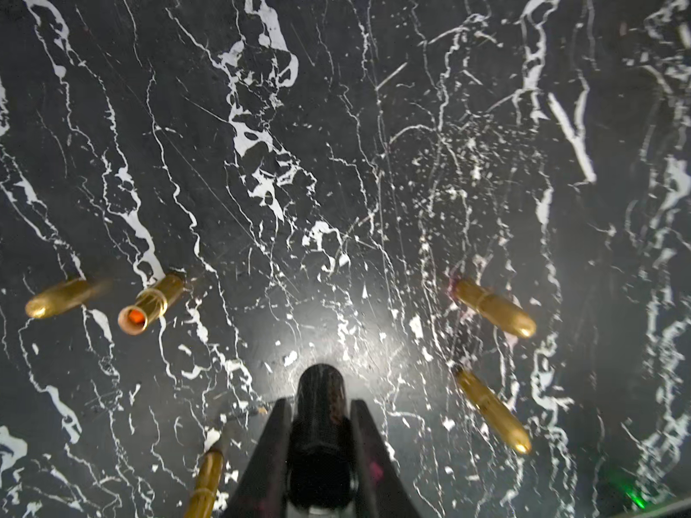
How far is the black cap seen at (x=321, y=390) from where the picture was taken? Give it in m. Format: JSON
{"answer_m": 0.099}
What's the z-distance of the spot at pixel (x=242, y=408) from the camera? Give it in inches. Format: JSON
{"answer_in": 9.8}
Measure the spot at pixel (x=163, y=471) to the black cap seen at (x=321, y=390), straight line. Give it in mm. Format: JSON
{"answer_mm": 256}
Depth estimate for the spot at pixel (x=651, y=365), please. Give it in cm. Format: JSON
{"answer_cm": 31.5}
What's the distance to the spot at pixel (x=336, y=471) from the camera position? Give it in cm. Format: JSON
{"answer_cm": 6.8}
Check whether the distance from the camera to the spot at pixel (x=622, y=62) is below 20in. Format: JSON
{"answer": true}
